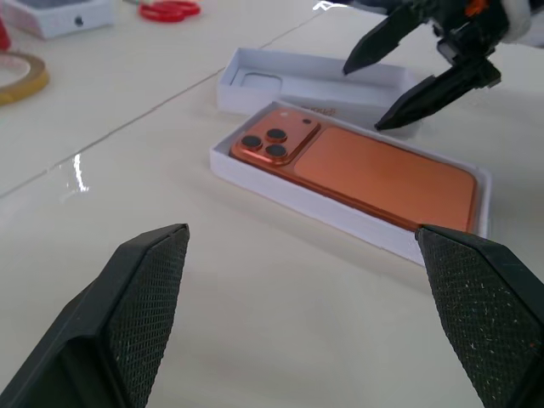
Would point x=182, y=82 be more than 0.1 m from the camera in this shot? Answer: Yep.
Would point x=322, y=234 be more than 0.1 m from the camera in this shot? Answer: Yep.
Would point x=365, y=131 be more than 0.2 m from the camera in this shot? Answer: Yep.
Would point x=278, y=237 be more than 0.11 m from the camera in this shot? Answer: Yep.
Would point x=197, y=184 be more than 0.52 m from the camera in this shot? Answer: Nope.
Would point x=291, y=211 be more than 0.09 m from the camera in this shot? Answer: Yep.
